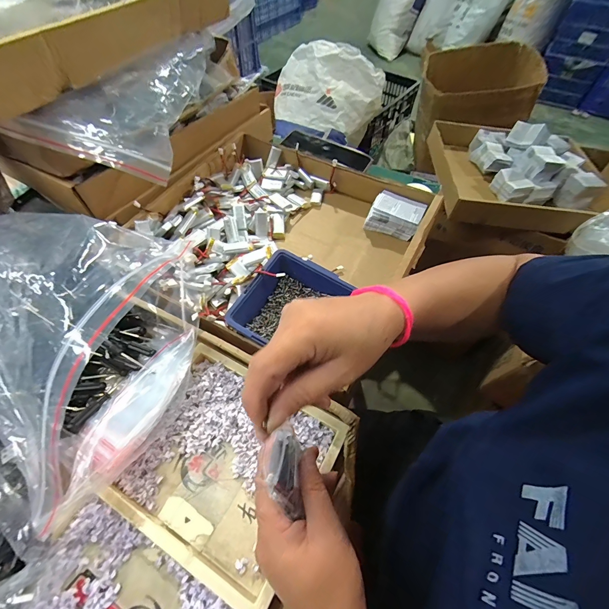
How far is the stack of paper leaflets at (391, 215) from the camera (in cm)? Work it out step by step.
Edges: (370, 208), (418, 225)
Actual size ≈ 8.1 cm
Apparent size = √((418 - 370)² + (225 - 208)²) = 51 px
Focal length ≈ 310 px
Depth = focal length · actual size / apparent size = 310 · 8.1 / 51 = 49.2 cm
